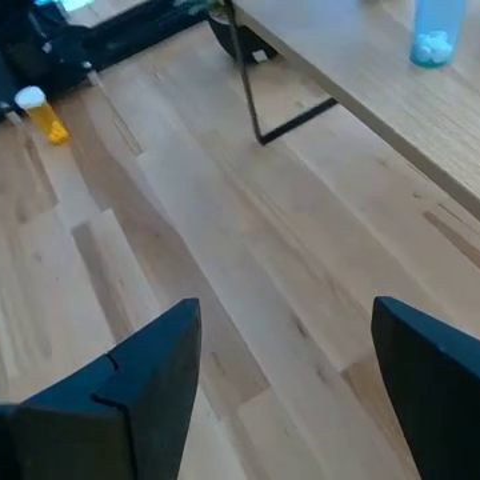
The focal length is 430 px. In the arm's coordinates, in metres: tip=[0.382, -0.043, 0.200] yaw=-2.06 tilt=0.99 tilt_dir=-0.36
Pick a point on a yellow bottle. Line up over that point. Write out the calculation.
Yellow bottle: pixel (32, 102)
Where the gripper would land: (332, 452)
Offset right in the image ≈ -0.270 m
Offset up in the image ≈ 0.324 m
Image right, in the arm's axes = (cos(yaw), sin(yaw)) = (cos(-2.06), sin(-2.06)) = (-0.470, -0.883)
Image up, in the arm's axes = (-sin(yaw), cos(yaw)) = (0.883, -0.470)
Move = offset right × image right + offset up × image up = -0.270 × (-0.470, -0.883) + 0.324 × (0.883, -0.470) = (0.413, 0.086) m
Goal = tip + move = (0.382, -0.043) + (0.413, 0.086) = (0.795, 0.043) m
Length of the move = √(0.413² + 0.086²) = 0.422 m
Lined up already (within 0.02 m)? 0.422 ≥ 0.02, so no
